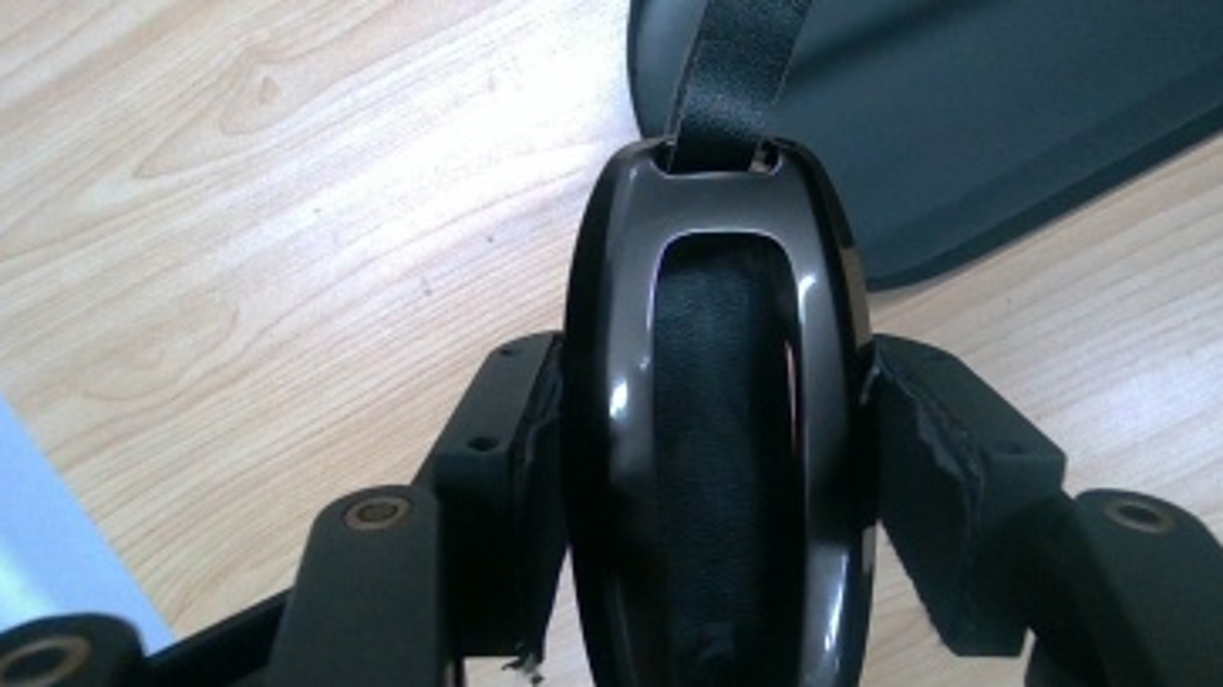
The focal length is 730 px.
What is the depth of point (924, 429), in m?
0.089
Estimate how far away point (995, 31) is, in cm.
25.6
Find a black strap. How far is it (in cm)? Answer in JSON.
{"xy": [736, 65], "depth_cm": 9.3}
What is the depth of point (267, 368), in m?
0.293
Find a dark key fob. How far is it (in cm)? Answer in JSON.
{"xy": [715, 321], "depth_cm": 9.9}
